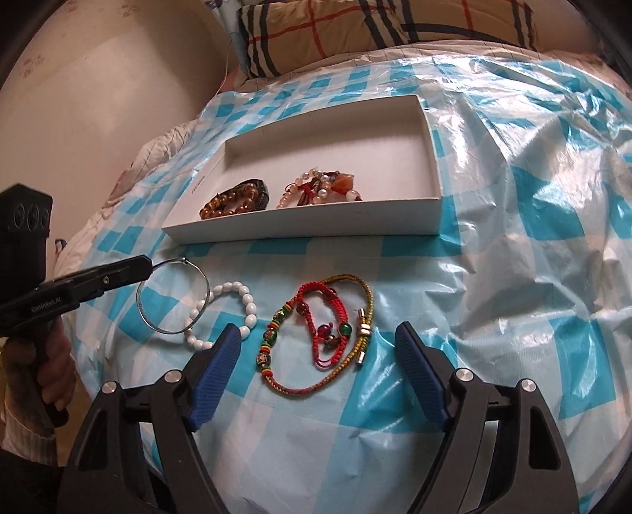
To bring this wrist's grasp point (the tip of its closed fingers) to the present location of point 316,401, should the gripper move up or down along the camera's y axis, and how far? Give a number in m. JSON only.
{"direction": "down", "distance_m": 0.029}

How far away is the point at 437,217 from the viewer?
13.9 cm

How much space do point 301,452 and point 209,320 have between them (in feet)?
0.406

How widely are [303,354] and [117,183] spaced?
75.3 centimetres

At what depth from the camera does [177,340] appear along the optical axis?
0.539 ft

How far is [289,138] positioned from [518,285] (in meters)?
0.316

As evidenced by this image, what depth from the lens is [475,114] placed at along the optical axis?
172 mm

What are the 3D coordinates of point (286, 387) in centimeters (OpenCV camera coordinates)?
(-1.6, 6.4, 11.6)

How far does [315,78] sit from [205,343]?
2.464 ft

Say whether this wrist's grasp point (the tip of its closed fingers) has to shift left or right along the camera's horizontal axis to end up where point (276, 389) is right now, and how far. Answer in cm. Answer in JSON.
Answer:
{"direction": "left", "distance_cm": 2.3}

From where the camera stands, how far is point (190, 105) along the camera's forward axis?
2.707 ft

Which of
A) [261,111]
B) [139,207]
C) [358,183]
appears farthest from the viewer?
[261,111]

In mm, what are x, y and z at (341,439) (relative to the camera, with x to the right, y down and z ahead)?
(10, 76, 87)

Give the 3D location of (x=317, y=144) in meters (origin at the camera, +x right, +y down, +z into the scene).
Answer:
(0.000, -0.149, 0.275)

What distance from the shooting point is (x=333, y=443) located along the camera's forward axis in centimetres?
8.7

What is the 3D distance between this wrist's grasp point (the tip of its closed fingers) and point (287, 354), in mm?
24

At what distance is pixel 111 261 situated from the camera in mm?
302

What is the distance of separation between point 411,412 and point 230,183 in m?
0.324

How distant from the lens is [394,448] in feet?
0.255

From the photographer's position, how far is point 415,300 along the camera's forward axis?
132 mm

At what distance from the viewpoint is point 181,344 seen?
161 millimetres

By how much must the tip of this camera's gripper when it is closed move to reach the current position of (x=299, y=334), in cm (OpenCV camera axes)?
(-1.2, 0.5, 1.2)

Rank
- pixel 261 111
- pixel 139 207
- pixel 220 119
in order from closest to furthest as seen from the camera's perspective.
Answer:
pixel 139 207
pixel 261 111
pixel 220 119

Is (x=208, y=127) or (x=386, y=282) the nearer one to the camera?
(x=386, y=282)

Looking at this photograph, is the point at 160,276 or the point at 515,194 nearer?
the point at 515,194

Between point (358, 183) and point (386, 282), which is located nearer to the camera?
point (386, 282)

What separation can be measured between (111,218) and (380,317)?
2.006ft
